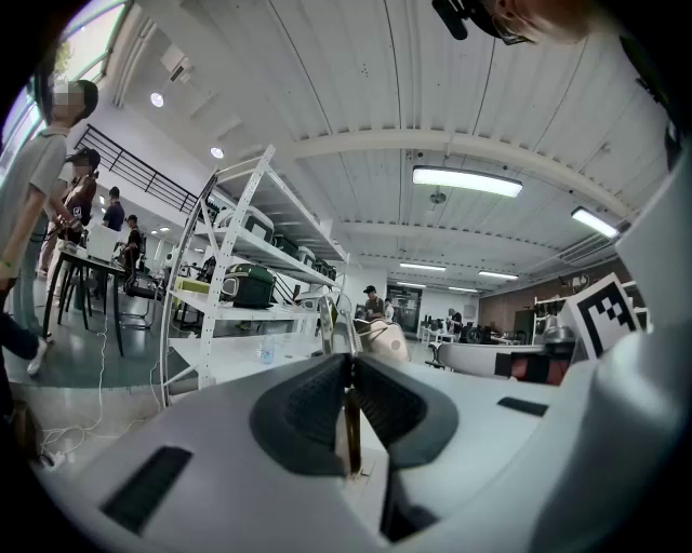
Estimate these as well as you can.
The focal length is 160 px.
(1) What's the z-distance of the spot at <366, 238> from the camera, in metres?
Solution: 3.81 m
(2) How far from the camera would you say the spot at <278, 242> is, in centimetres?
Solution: 123 cm
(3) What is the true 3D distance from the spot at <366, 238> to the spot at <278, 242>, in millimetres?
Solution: 2848 mm
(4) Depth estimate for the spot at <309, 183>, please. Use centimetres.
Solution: 203 cm
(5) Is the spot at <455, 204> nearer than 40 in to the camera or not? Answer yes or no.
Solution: no
